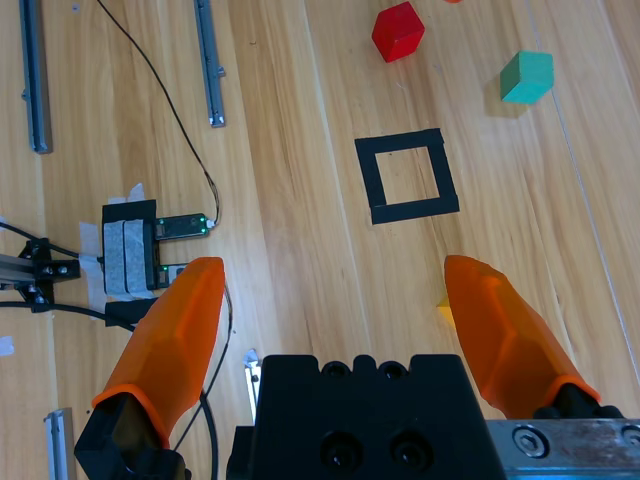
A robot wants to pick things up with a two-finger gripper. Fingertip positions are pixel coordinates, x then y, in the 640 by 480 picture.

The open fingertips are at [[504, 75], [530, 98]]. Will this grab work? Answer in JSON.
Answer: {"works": false, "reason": "too_narrow"}

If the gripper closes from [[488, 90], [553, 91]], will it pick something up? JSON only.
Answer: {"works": true}

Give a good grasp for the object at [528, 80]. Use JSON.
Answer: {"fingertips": [[486, 75], [554, 89]]}

